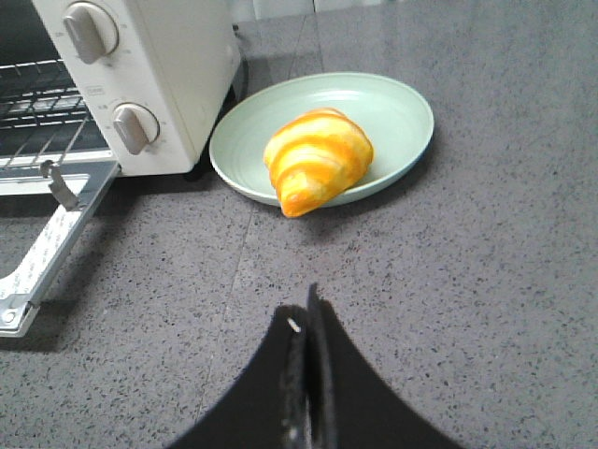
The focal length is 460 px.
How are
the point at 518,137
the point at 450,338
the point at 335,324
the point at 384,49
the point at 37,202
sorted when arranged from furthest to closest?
1. the point at 384,49
2. the point at 37,202
3. the point at 518,137
4. the point at 450,338
5. the point at 335,324

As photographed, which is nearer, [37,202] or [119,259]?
[119,259]

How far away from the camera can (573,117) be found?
40.1 centimetres

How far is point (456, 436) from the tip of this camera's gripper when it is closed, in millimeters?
159

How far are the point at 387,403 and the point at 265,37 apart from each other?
64.2 cm

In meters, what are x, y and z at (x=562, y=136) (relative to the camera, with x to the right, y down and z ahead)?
(0.221, -0.064, 0.385)

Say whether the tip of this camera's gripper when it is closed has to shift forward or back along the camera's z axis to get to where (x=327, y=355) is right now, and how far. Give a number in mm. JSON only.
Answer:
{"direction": "back", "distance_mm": 30}

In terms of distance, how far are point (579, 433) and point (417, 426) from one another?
8.35 inches

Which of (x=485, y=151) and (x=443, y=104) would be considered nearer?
(x=485, y=151)

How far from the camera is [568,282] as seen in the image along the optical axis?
0.930ft

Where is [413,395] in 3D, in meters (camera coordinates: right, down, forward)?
(0.063, 0.098, 0.249)

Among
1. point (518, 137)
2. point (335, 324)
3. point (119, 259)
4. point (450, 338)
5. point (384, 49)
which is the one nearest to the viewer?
point (335, 324)

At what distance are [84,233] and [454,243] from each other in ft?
0.98

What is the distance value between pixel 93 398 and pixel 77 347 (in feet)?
0.14

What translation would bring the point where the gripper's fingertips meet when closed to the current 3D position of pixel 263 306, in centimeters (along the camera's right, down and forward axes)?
(-2.4, 3.0, 19.2)

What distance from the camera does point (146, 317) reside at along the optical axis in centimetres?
31.8

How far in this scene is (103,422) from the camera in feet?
0.88

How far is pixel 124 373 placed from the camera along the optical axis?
0.946 feet

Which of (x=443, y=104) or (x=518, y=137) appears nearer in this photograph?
(x=518, y=137)

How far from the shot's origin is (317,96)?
18.72 inches

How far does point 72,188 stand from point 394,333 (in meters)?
0.28

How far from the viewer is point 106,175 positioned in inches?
15.08

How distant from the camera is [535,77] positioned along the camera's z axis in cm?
45.8

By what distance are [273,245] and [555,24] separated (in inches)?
17.24

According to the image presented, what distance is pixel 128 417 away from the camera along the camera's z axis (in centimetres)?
26.7

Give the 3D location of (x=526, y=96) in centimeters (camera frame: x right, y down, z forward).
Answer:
(21.6, -11.0, 43.6)

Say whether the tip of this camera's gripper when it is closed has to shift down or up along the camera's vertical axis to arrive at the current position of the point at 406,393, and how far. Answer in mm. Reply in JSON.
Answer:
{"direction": "down", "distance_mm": 65}
